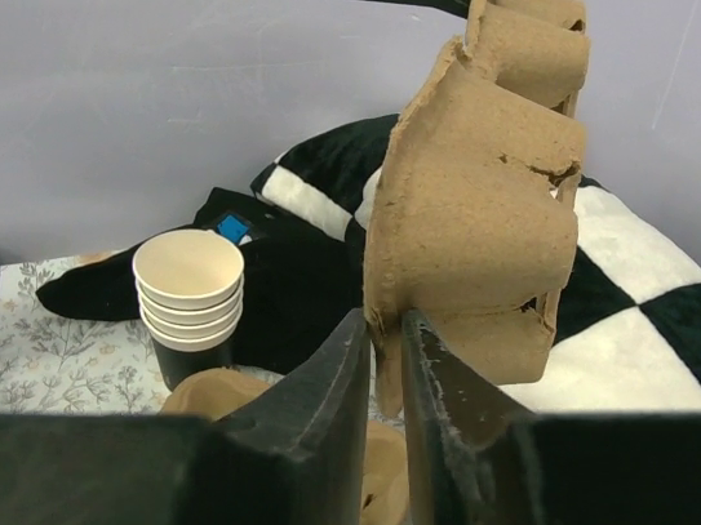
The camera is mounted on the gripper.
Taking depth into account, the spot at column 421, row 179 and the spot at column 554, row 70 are 3.8 in apart.
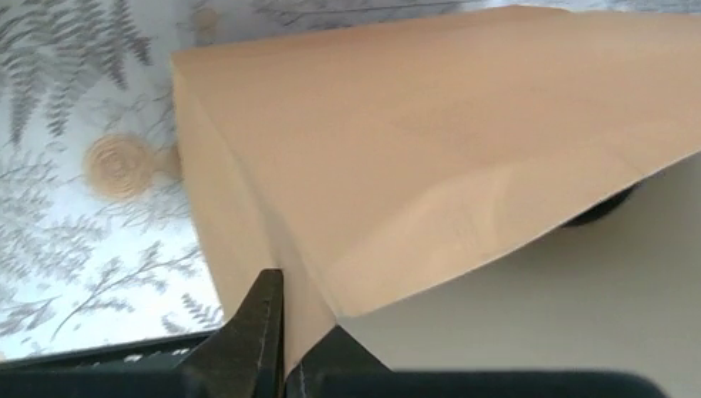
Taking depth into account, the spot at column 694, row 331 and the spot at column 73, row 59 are 12.6 in apart.
